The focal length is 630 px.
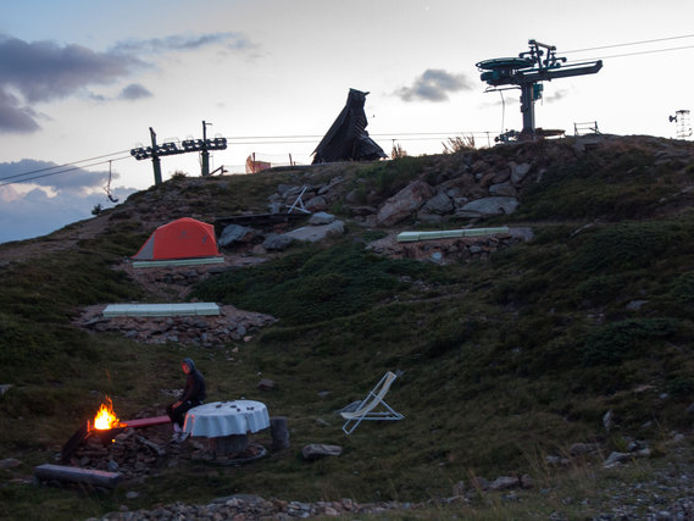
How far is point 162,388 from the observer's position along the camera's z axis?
12.0 m

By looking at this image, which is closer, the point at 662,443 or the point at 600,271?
the point at 662,443

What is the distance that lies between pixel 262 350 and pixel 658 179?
12907mm

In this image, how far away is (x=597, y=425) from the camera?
738cm

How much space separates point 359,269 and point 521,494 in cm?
1240

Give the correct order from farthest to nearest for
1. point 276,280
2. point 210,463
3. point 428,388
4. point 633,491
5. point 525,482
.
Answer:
point 276,280 → point 428,388 → point 210,463 → point 525,482 → point 633,491

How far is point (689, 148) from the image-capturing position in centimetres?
2217

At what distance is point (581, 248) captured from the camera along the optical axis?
13642 millimetres

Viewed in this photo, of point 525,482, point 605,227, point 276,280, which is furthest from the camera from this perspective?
point 276,280

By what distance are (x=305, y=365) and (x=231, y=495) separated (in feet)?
20.6

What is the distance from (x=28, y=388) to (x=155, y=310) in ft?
18.1

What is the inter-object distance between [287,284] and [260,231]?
677cm

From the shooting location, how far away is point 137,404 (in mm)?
11004

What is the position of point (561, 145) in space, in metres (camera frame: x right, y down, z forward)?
(8.09, -4.32, 23.77)

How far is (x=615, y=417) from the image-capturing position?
7.34 metres

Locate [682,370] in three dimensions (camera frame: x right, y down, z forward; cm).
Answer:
(406, 133, 768)

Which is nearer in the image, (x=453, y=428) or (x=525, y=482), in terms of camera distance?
(x=525, y=482)

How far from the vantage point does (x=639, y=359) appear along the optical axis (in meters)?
8.48

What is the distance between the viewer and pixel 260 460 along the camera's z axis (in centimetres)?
864

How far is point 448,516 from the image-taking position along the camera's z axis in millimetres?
5184

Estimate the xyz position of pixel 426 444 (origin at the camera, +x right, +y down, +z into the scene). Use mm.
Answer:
(1045, 2432, 8284)

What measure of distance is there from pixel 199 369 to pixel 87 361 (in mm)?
2211
